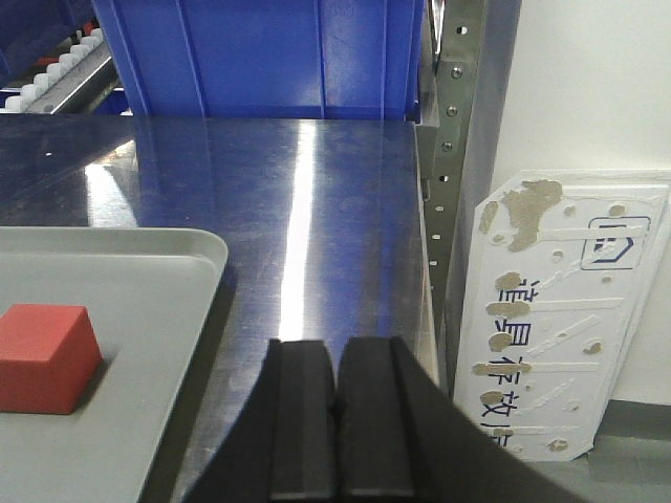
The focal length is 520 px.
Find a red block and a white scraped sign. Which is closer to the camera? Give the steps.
Red block: pixel (42, 357), depth ≈ 22.2 cm
White scraped sign: pixel (556, 314), depth ≈ 92.5 cm
Comparison: 22.2 < 92.5
Answer: red block
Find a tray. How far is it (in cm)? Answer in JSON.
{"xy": [126, 271], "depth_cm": 33.1}
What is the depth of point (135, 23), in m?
0.54
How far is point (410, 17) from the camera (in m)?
0.51
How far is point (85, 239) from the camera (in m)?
0.35
